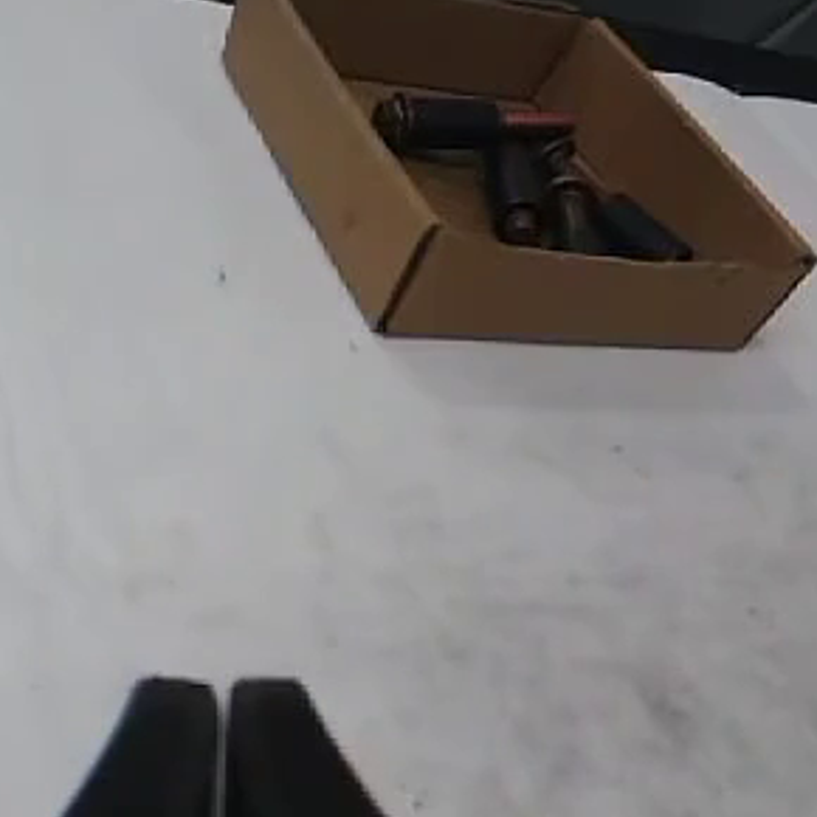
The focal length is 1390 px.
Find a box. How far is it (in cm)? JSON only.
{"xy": [407, 32], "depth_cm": 52.6}
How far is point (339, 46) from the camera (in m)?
0.519
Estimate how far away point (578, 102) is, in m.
0.547
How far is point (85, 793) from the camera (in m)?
0.094
